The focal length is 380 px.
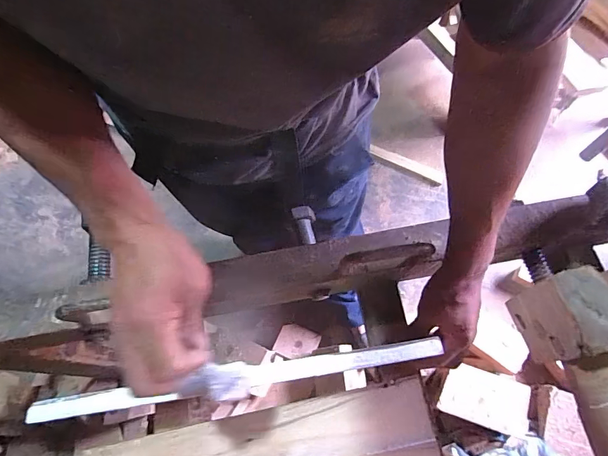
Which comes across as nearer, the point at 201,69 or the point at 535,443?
the point at 201,69

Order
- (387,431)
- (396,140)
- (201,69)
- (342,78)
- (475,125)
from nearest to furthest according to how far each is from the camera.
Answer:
1. (201,69)
2. (342,78)
3. (475,125)
4. (387,431)
5. (396,140)

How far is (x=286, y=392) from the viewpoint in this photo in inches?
42.61

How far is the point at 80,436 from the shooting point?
1064mm

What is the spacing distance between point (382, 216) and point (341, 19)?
1.119 metres

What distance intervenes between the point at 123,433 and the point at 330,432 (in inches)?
34.08

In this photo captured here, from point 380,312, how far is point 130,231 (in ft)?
1.206

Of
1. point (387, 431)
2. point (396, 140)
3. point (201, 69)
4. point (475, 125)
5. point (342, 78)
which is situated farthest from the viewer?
point (396, 140)

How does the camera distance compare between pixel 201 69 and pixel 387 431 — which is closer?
pixel 201 69

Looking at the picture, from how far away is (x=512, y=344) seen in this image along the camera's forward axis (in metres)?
1.068

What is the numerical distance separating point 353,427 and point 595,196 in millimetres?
419

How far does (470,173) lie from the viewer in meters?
0.394

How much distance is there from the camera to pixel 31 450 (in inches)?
42.00

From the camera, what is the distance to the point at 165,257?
1.003 ft

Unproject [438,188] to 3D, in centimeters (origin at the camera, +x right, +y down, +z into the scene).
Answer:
(47.8, -14.1, 132.7)

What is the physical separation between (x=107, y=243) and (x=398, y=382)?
1.211 feet

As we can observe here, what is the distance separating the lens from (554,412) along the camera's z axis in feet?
3.316

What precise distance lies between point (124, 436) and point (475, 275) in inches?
42.08

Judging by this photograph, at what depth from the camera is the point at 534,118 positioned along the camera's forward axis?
33.0cm

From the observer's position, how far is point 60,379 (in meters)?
1.084

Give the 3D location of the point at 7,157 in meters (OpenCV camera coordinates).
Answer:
(-1.097, -0.262, 1.457)

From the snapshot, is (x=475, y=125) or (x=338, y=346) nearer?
(x=475, y=125)

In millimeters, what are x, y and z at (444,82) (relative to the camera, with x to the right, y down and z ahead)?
(558, -576, 1485)
